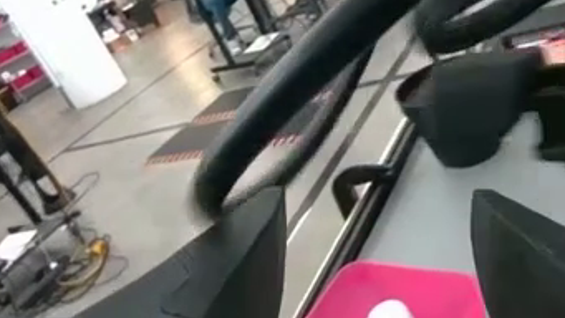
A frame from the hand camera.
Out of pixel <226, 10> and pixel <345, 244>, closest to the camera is pixel <345, 244>.
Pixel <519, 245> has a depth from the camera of 0.08 m.
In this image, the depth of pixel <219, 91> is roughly 4.29 m.
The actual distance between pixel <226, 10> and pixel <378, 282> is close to 4.21 m.
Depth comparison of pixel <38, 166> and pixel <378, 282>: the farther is pixel <38, 166>.
